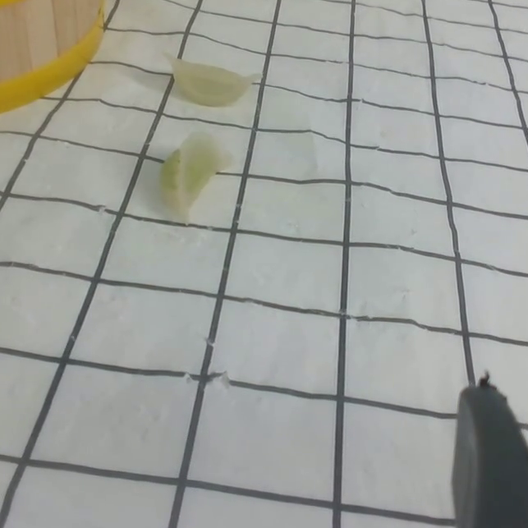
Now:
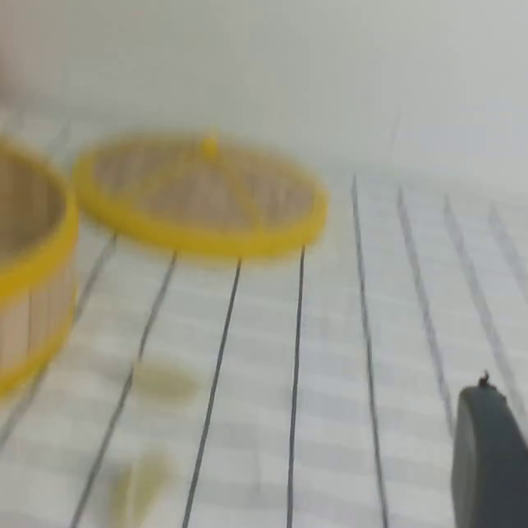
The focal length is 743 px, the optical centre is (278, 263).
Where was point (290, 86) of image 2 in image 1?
out of view
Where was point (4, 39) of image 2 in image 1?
out of view
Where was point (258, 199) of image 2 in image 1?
out of view
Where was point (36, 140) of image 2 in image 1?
out of view
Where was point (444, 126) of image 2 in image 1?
out of view
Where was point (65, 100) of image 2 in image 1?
out of view
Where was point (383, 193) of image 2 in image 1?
out of view
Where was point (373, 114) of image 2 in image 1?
out of view
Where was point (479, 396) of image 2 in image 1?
on the gripper
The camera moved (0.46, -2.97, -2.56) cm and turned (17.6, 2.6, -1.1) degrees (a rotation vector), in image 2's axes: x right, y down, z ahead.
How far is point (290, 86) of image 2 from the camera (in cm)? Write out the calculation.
Match in image 1: out of view, so can't triangulate
Estimated depth ≈ 74.0 cm
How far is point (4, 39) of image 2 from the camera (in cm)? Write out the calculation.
Match in image 1: out of view, so can't triangulate
Estimated depth ≈ 73.7 cm
